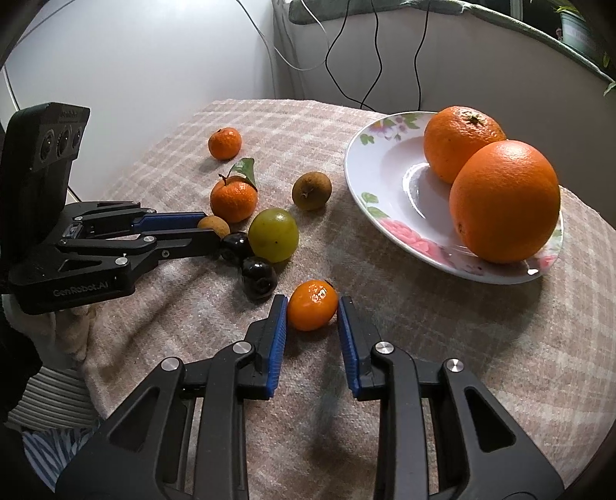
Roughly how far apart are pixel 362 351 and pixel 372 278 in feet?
0.224

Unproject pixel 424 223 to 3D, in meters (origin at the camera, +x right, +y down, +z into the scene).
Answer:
(0.079, -0.013, 0.148)

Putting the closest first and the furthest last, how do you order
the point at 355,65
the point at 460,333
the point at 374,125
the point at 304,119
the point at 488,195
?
the point at 488,195 → the point at 460,333 → the point at 374,125 → the point at 304,119 → the point at 355,65

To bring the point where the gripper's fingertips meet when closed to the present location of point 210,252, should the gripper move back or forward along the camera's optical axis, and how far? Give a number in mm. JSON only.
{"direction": "forward", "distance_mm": 20}

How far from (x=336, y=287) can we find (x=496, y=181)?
0.349ft

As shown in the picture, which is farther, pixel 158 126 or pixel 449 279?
pixel 158 126

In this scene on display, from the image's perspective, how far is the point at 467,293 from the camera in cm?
12.1

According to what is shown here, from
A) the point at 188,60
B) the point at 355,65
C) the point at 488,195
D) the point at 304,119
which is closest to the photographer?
the point at 488,195

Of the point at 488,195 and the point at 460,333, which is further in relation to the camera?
the point at 460,333

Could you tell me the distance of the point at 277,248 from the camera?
143mm

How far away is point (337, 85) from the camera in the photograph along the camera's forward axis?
50.2cm

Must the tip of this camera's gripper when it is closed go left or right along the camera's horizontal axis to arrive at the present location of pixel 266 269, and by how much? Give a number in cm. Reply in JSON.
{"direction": "left", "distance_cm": 2.6}

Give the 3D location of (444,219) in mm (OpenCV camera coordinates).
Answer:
(96, -16, 148)

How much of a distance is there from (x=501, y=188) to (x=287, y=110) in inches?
11.68

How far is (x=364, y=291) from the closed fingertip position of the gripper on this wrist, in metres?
0.033

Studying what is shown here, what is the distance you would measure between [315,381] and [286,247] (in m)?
0.080

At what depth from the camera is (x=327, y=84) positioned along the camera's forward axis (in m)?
0.526

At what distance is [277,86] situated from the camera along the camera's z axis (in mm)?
563

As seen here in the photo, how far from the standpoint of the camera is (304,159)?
221mm

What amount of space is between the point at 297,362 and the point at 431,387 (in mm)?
74

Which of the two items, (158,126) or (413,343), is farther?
(158,126)

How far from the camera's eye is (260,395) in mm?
66

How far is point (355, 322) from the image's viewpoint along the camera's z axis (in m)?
0.096

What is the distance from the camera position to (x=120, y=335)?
13.5cm

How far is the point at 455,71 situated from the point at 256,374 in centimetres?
57.7

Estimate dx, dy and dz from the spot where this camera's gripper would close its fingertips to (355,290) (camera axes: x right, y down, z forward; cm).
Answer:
(2.6, -0.8, 0.9)

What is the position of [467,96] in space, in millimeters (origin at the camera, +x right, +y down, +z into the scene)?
(341, -316, 354)
